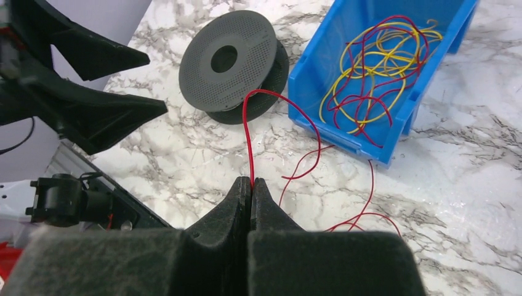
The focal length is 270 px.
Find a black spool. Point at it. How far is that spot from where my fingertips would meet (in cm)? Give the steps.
Where the fingertips would meet: pixel (253, 183), depth ≈ 14.9 cm
Black spool: pixel (234, 61), depth ≈ 48.8 cm
Forward = object depth - fingertip depth = 48.8 - 14.9 = 33.9 cm
Right of the fingertips ≈ -4.5 cm
Down from the fingertips ≈ -17.9 cm
Total distance = √(forward² + right² + down²) = √(33.9² + (-4.5)² + (-17.9)²) = 38.6 cm
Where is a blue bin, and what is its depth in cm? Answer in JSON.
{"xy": [354, 15], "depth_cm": 38.7}
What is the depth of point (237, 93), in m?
0.433
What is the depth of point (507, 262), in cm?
29.5
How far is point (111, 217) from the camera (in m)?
0.558
